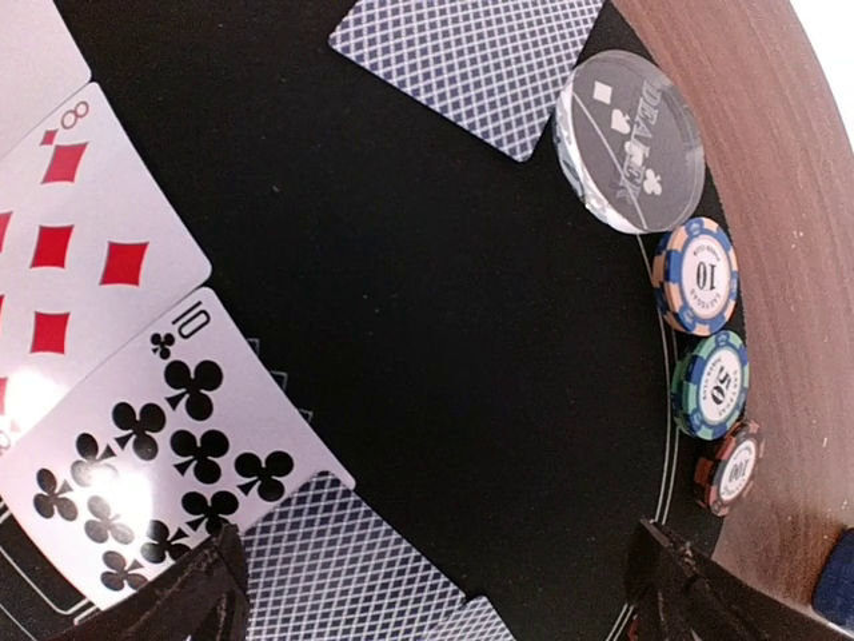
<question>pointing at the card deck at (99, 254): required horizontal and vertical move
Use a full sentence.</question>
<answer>Lining up the fingers on the card deck at (99, 254) means moving them 7.9 cm to the left and 6.6 cm up.</answer>
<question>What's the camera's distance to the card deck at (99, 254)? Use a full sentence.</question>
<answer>From the lens, the card deck at (99, 254) is about 8.4 cm away.</answer>
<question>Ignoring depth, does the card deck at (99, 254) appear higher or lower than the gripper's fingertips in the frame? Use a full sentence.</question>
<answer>In the frame, the card deck at (99, 254) appears higher than the gripper's fingertips.</answer>
